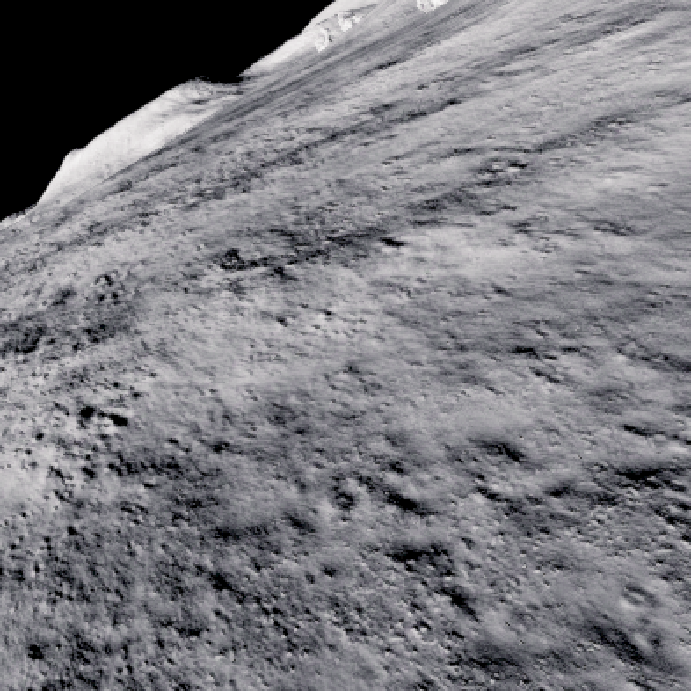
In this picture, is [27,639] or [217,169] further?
[217,169]

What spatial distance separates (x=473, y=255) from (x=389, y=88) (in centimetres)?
2828

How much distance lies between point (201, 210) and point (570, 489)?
3107 cm

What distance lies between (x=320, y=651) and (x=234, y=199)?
29.7 m

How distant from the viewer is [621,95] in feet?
76.6

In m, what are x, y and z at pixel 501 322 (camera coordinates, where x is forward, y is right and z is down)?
(14.47, 3.80, -0.55)

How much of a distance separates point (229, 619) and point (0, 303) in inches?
1573

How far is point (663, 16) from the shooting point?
2826cm

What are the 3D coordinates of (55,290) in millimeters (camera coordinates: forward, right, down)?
(35223, -19087, -3565)

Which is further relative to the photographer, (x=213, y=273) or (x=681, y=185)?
(x=213, y=273)

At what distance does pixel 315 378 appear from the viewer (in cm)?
1518

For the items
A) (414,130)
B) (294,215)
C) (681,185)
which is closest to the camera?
(681,185)

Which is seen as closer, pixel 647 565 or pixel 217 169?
pixel 647 565

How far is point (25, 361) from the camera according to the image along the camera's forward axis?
2570 cm

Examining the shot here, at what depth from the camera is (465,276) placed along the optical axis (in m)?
16.8

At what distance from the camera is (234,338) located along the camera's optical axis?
18820mm

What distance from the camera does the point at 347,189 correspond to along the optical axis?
2715 centimetres

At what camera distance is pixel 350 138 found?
1362 inches

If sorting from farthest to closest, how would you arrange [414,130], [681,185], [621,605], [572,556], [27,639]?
1. [414,130]
2. [681,185]
3. [27,639]
4. [572,556]
5. [621,605]

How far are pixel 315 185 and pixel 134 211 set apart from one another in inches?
926

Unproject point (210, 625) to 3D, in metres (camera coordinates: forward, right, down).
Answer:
(9.85, -2.49, 5.09)

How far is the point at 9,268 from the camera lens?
52.8m

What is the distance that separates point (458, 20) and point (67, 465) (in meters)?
50.2
